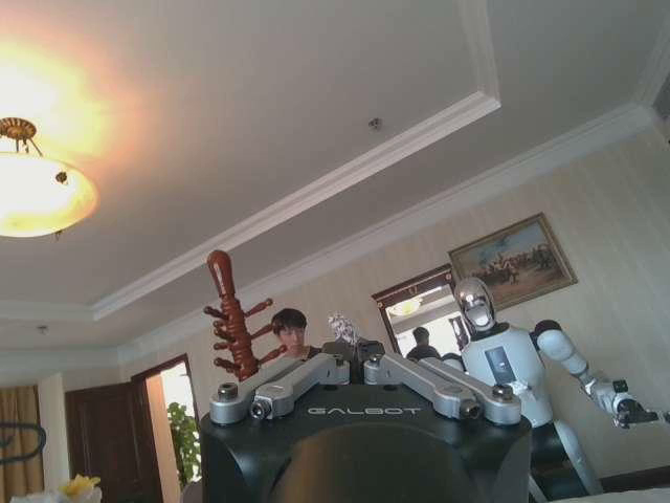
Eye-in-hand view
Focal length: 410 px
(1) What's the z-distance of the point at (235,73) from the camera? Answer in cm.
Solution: roughly 190.8 cm
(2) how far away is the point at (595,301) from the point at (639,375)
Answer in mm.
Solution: roughly 566 mm
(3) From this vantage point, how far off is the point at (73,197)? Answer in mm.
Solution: roughly 1690 mm
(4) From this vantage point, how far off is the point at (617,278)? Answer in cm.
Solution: roughly 299.3 cm
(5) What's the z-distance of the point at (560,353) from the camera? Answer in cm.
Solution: roughly 155.5 cm
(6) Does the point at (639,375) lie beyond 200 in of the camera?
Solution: no
